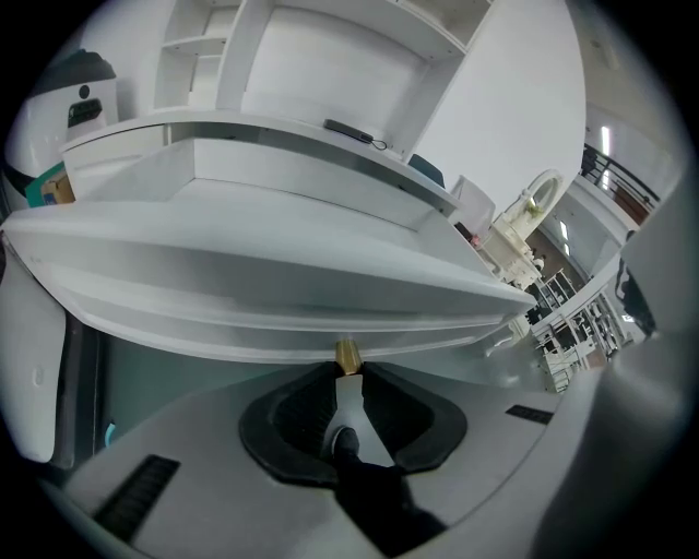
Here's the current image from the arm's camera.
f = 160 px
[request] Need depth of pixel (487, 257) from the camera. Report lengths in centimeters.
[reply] The estimated depth of pixel (487, 257) from the camera is 111.1 centimeters.
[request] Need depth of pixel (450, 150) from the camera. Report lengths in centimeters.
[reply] The estimated depth of pixel (450, 150) from the camera is 70.9 centimeters.
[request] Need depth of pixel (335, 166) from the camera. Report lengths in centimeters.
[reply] The estimated depth of pixel (335, 166) from the camera is 26.6 centimeters.
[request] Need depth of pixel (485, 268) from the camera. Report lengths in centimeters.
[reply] The estimated depth of pixel (485, 268) from the camera is 25.2 centimeters.
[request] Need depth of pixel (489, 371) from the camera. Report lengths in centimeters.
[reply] The estimated depth of pixel (489, 371) from the camera is 101.2 centimeters.
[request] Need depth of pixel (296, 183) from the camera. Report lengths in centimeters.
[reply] The estimated depth of pixel (296, 183) from the camera is 27.9 centimeters.
